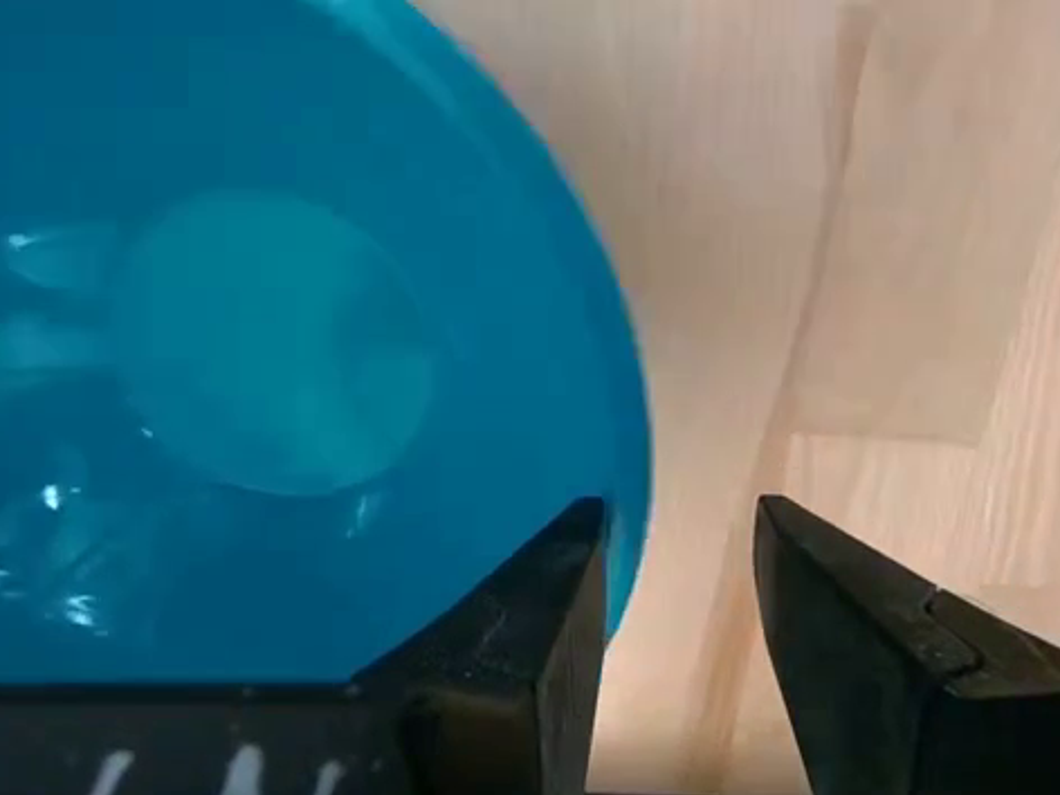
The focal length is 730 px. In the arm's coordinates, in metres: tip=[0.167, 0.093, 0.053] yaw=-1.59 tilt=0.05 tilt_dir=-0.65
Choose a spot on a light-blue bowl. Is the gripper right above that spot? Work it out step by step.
Light-blue bowl: at (272, 389)
Spot straight below the gripper: (660, 407)
Gap right in the picture ≈ -0.090 m
Gap up in the picture ≈ 0.006 m
Picture right, in the arm's axes = (cos(yaw), sin(yaw)) = (cos(-1.59), sin(-1.59)) = (-0.019, -1.000)
Picture up, in the arm's axes = (-sin(yaw), cos(yaw)) = (1.000, -0.019)
Move = gap right × picture right + gap up × picture up = -0.090 × (-0.019, -1.000) + 0.006 × (1.000, -0.019) = (0.008, 0.090) m
Target = tip + move = (0.167, 0.093) + (0.008, 0.090) = (0.175, 0.183) m
Length of the move = √(0.008² + 0.090²) = 0.090 m
Lined up (within 0.02 m)? 0.090 ≥ 0.02, so no
